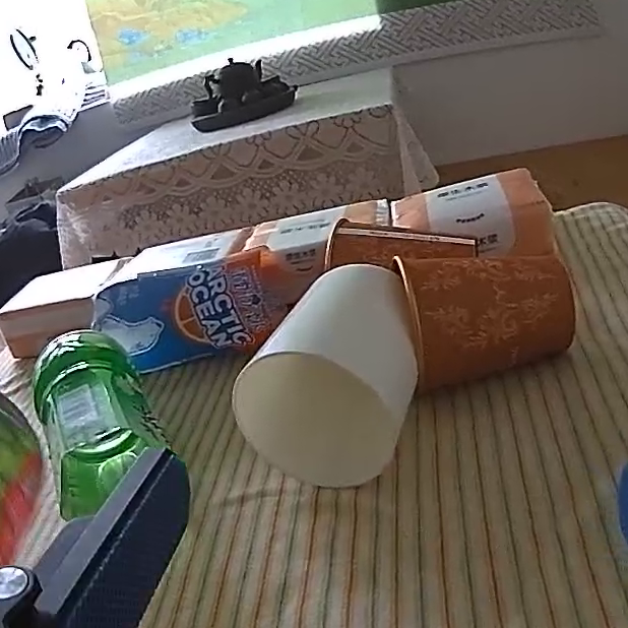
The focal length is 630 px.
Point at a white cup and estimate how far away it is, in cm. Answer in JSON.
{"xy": [328, 380], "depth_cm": 24.7}
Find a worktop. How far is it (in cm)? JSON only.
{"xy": [501, 599], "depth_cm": 20.2}
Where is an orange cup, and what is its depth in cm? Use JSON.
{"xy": [486, 319], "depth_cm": 29.7}
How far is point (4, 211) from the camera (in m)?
1.810
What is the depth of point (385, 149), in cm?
109.5
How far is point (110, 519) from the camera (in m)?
0.086
